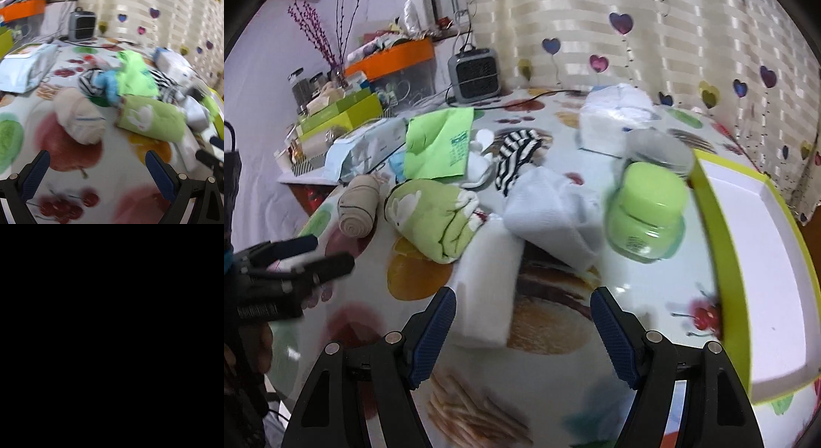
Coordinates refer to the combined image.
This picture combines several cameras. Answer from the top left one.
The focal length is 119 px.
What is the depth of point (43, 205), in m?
0.097
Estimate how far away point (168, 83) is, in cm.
21.3
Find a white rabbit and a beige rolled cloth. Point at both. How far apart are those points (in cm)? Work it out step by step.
White rabbit: pixel (146, 115), depth ~ 15.5 cm
Beige rolled cloth: pixel (81, 119), depth ~ 12.6 cm
Offset in the image plane ~ 8.4 cm
Depth offset = 15.5 - 12.6 = 2.9 cm
Total distance = sqrt(offset in the image plane**2 + depth offset**2) = sqrt(8.4**2 + 2.9**2) = 8.9 cm
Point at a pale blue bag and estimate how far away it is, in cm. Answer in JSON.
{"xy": [27, 68], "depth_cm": 15.8}
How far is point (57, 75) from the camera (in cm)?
24.1
